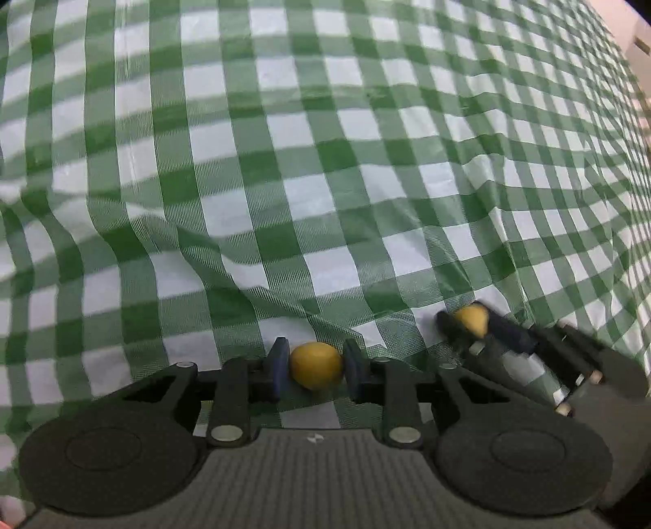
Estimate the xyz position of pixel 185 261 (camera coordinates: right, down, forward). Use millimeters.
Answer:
(-81, -5, 172)

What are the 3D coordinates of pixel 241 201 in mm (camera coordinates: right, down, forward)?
(-52, -47, 198)

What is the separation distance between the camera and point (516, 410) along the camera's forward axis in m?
0.059

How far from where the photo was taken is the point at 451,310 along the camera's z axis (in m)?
0.202

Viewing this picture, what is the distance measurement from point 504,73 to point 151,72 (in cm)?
38.6

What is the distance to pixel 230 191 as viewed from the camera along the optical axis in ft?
0.645

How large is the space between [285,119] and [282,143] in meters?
0.022

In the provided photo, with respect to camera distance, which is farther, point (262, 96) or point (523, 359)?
point (262, 96)

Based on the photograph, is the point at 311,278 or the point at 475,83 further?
the point at 475,83

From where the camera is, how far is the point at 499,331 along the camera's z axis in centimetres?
16.4

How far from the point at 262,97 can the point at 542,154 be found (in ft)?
1.054

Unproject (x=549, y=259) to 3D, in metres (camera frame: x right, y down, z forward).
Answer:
(0.229, -0.011, 0.235)

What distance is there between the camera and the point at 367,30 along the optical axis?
0.221 metres

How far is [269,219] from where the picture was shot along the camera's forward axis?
20.1 centimetres

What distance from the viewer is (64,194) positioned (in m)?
0.150

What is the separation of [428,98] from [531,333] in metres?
0.228

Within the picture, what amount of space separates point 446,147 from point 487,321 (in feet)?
0.535

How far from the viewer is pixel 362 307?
0.193m

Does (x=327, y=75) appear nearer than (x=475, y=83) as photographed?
Yes

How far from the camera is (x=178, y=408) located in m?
0.067

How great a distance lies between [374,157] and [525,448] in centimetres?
22.0

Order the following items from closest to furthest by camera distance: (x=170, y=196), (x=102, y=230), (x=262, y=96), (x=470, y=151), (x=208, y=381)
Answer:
(x=208, y=381)
(x=102, y=230)
(x=170, y=196)
(x=262, y=96)
(x=470, y=151)

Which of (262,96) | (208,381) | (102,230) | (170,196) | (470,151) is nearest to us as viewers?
(208,381)
